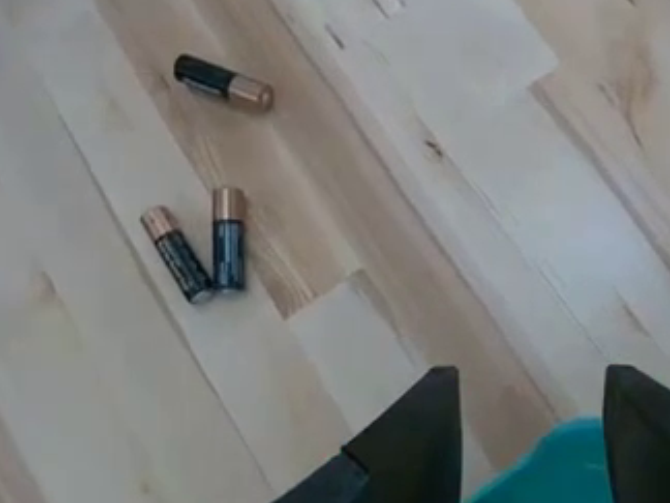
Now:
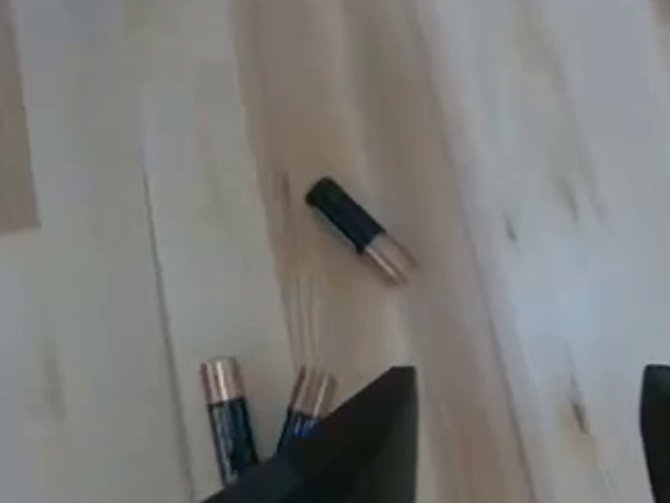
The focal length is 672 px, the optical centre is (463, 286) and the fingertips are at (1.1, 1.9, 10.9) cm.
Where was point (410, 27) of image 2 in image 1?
out of view
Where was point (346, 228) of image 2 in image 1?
[209, 82]
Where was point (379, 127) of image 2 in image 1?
[215, 9]
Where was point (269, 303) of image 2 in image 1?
[177, 161]
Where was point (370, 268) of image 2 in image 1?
[242, 108]
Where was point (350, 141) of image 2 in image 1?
[201, 29]
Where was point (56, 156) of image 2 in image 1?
out of view
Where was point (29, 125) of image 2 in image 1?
out of view
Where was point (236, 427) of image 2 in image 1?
[179, 249]
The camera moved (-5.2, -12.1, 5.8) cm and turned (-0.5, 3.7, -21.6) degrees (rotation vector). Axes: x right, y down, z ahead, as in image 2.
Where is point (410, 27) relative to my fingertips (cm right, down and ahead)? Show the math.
In image 1: out of view, so can't triangulate
Estimated depth ≈ 28.6 cm
Right of the camera = (x − centre x) × depth ÷ focal length = (410 − 463) × 28.6 ÷ 672 = -2.3 cm
Down from the camera = (y − centre y) × depth ÷ focal length = (27 − 286) × 28.6 ÷ 672 = -11.0 cm
Offset = (right, down, depth) − fingertips = (-2.3, -11.0, 28.6) − (1.1, 1.9, 10.9) = (-3.4, -12.9, 17.7) cm
Between the fingers? no
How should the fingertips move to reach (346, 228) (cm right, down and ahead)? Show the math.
In image 1: (209, 82)
Lens distortion: small
With the camera's turn undone = (209, 82) rotated by (0.5, -3.7, 21.6) degrees = (256, -19)
Shift in y = -19 − 228 = -247 px
Pixels from centre = -19 − 286 = -305 px
Depth = (focal length × move down − pixels from centre × move ahead) ÷ shift = (672 × (-12.1) − (-305) × 5.8) ÷ (-247) = (-8131.2 − (-1769)) ÷ (-247) = -6362.2 ÷ (-247) = 25.8 cm
Right of the camera = (x − centre x) × depth ÷ focal length = (346 − 463) × 25.8 ÷ 672 = -4.5 cm
Down from the camera = (y − centre y) × depth ÷ focal length = (228 − 286) × 25.8 ÷ 672 = -2.2 cm
Offset = (right, down, depth) − fingertips = (-4.5, -2.2, 25.8) − (1.1, 1.9, 10.9) = (-5.6, -4.1, 14.9) cm
Between the fingers? no
